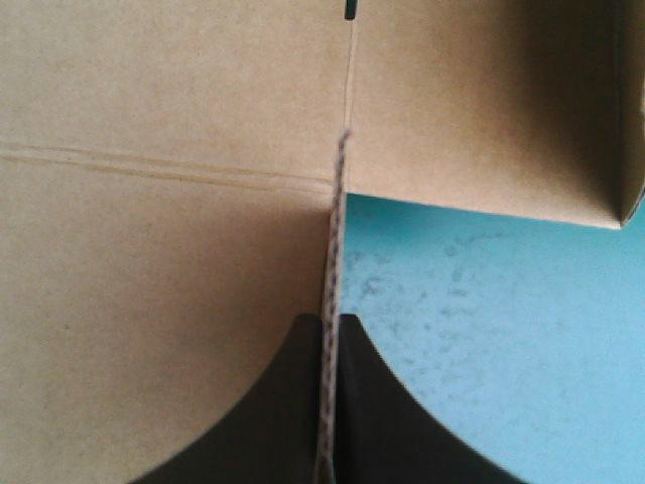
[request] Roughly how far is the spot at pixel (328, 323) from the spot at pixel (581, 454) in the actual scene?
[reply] 19 centimetres
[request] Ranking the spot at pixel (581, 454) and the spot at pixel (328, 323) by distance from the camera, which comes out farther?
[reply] The spot at pixel (581, 454)
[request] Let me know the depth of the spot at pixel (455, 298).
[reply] 23 centimetres
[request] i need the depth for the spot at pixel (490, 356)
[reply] 23 centimetres
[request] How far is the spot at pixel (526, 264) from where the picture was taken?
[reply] 24 centimetres
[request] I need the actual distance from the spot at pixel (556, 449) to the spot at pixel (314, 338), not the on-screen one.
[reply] 19 centimetres
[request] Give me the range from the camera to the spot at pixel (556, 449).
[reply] 23 centimetres
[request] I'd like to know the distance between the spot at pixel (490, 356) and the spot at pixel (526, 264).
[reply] 5 centimetres
